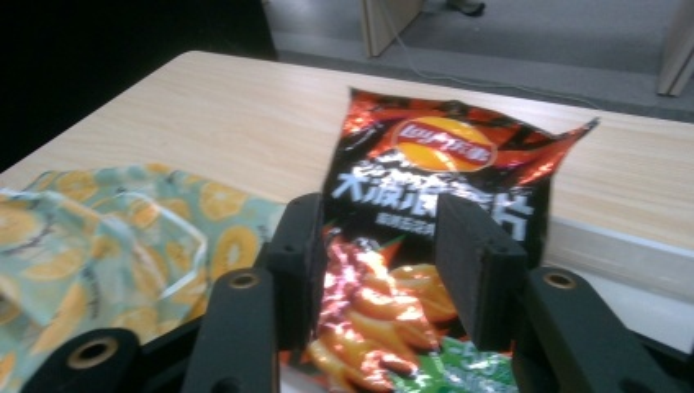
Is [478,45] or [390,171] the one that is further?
[478,45]

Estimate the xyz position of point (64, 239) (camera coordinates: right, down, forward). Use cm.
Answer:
(-19.3, 3.0, 24.1)

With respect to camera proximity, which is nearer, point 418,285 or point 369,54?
point 418,285

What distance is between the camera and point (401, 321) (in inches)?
7.12

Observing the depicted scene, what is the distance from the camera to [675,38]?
4.434ft

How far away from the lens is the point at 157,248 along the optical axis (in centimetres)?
29.9

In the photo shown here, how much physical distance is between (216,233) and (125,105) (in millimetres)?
355

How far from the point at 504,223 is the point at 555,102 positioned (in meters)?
1.405

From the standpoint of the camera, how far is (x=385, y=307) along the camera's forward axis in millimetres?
186

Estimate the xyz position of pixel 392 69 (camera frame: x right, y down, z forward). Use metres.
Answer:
(0.212, -0.589, 1.651)

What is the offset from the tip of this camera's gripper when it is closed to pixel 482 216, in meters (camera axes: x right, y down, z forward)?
(0.024, -0.002, -0.026)

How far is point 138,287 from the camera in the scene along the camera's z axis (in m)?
0.230

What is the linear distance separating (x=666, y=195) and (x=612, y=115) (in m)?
0.105

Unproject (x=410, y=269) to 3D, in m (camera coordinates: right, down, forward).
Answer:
(0.033, 0.038, 0.187)

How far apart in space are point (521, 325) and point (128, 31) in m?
1.402

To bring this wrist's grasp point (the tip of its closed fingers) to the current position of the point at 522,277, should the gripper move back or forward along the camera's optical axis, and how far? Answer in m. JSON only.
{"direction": "back", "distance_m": 0.042}

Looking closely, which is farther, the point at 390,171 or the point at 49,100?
the point at 49,100

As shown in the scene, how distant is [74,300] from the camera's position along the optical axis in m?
0.194

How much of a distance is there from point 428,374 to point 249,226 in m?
0.183

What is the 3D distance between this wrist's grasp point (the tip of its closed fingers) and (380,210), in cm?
9.3

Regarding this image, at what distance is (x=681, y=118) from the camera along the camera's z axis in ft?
3.907

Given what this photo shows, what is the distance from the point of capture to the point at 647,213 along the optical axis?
274 millimetres

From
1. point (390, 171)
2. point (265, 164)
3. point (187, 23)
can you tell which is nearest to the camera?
point (390, 171)

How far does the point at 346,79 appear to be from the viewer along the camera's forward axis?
18.86 inches

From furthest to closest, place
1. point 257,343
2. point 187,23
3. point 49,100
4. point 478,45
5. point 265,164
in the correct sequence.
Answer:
point 478,45
point 187,23
point 49,100
point 265,164
point 257,343

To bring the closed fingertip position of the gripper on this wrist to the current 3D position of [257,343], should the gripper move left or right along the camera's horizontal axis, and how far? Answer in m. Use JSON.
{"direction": "left", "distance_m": 0.022}

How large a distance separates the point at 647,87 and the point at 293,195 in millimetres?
1572
